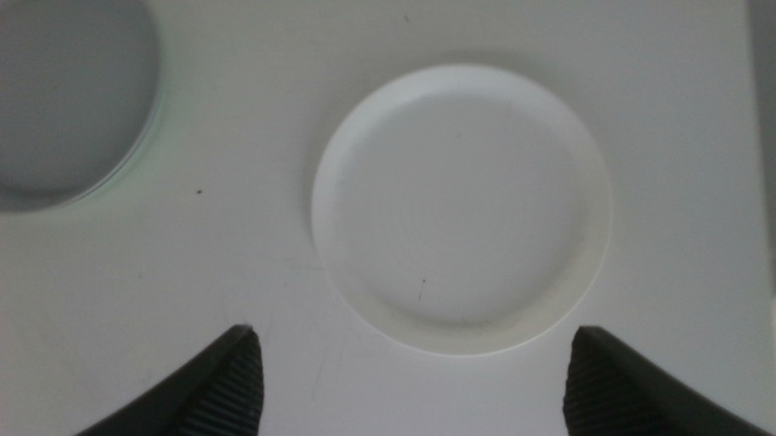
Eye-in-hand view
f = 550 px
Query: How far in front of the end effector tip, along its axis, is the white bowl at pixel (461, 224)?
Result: 23.0 cm
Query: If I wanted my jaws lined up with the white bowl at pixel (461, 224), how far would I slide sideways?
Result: right by 4.1 cm
